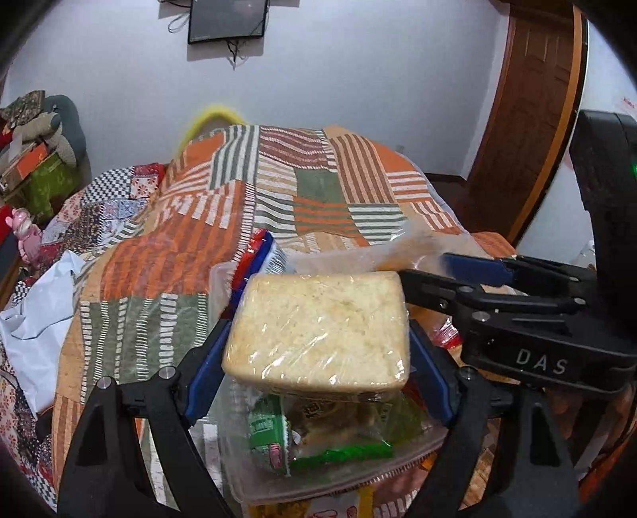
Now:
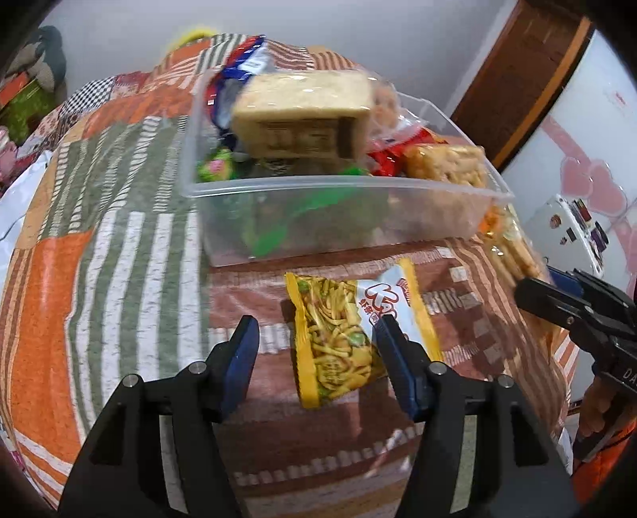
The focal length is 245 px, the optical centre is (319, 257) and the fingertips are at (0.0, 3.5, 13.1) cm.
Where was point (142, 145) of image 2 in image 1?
[166, 333]
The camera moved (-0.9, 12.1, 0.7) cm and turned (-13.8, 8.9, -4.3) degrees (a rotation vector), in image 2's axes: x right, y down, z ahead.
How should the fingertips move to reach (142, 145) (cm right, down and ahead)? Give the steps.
Same point in image 1: (166, 333)
Lens distortion: too large to triangulate
Estimated depth ≈ 16.9 cm
Right of the camera ≈ -16.7 cm
Down from the camera ≈ -10.6 cm
From the fingertips = (right, down, depth) − fingertips = (-16.7, -10.6, 16.9) − (0.0, 3.5, 13.1) = (-16.7, -14.1, 3.8) cm
If I closed now, would that point be between the fingertips? no
